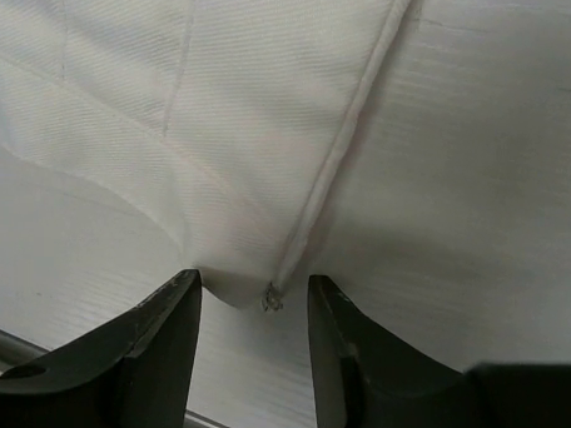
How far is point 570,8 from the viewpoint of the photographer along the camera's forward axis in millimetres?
97

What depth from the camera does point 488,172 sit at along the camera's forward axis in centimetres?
11.6

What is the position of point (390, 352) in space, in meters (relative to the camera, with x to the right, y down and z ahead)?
(0.019, 0.025, 0.087)

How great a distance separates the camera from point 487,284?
12.9 cm

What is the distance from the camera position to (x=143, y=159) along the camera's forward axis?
0.496ft

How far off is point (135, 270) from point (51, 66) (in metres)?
0.076

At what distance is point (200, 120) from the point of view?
5.33 inches

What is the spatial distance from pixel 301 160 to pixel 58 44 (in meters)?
0.081

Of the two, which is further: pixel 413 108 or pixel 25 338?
pixel 25 338

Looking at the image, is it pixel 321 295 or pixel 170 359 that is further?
pixel 321 295

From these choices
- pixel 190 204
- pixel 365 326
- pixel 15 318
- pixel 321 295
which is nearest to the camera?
pixel 365 326

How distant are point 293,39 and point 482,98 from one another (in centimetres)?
4.4

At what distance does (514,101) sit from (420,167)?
0.025 m

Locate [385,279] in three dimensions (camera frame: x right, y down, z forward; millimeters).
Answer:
(28, 19, 140)

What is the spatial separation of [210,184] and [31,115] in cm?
6.8

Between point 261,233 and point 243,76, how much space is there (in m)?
0.045

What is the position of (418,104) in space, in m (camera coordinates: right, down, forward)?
(0.031, -0.025, 0.116)

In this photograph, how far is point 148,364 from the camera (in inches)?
3.30

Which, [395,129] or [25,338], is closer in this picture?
[395,129]

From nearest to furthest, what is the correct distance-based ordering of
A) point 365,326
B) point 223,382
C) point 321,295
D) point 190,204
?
point 365,326
point 321,295
point 190,204
point 223,382

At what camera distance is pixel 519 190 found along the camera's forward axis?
115 mm

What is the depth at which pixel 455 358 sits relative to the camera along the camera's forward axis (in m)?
0.143

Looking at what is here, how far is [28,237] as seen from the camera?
0.200 meters
